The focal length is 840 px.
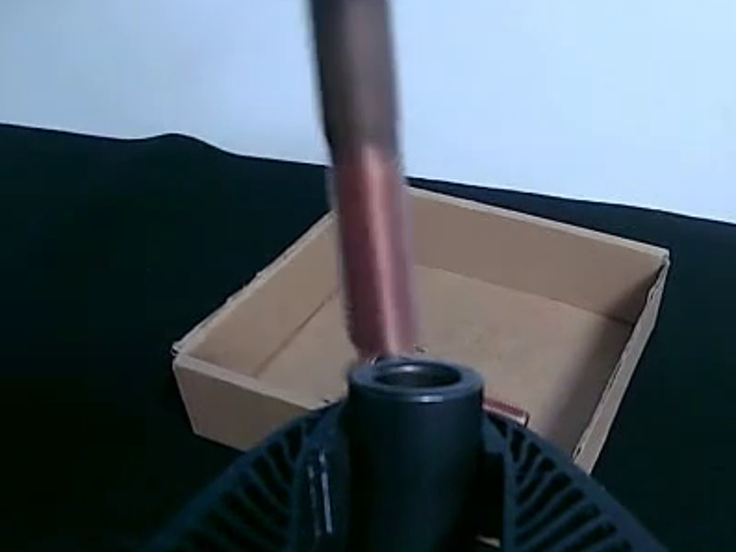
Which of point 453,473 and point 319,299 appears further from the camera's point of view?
point 319,299

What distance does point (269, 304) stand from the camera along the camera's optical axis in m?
0.374

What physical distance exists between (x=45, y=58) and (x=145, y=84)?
0.066 metres

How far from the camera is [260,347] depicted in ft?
1.223

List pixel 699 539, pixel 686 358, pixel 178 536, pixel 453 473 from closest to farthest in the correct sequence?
pixel 178 536, pixel 453 473, pixel 699 539, pixel 686 358

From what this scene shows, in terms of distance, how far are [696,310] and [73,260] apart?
12.85 inches

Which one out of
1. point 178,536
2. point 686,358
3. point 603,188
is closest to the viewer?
point 178,536

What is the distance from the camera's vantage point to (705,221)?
18.49 inches

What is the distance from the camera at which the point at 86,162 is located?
0.562 meters

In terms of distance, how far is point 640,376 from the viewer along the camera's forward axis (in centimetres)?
36.8

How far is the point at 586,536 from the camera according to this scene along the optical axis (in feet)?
0.322

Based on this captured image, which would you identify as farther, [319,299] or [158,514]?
[319,299]

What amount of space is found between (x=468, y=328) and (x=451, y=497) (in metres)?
0.278

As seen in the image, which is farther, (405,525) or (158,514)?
(158,514)

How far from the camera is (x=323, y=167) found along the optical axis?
21.18 inches

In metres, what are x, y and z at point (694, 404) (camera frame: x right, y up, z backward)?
(0.140, -0.055, -0.351)

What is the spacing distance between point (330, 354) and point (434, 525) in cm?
27.0

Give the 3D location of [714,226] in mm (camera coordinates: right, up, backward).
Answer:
(196, 28, -465)

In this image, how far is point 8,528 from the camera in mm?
325

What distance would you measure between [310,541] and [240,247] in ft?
1.228

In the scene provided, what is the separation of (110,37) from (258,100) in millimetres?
95

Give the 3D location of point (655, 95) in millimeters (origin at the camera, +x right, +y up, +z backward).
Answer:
(151, 95, -433)

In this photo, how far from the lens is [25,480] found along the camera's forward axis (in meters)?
0.343
